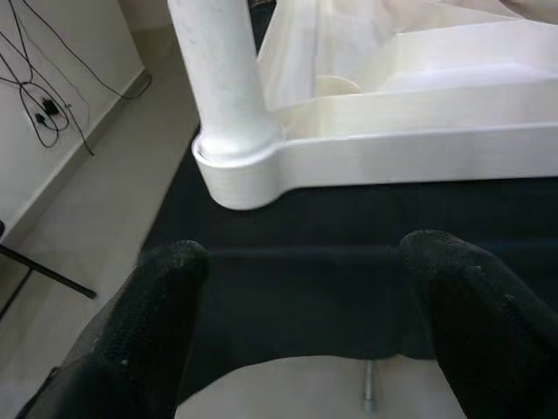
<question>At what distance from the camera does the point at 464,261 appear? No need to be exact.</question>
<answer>3 inches</answer>
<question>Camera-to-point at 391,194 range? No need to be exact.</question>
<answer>8 inches</answer>
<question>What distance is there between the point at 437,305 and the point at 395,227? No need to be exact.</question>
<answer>4 inches</answer>
